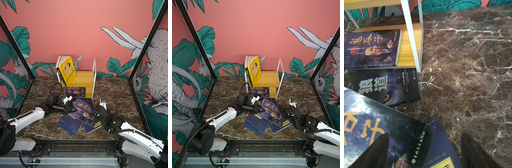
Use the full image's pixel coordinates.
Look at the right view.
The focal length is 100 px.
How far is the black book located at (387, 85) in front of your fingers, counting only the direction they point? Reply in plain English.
The black book located at (387, 85) is 21.7 cm ahead.
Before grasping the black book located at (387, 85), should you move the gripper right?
No.
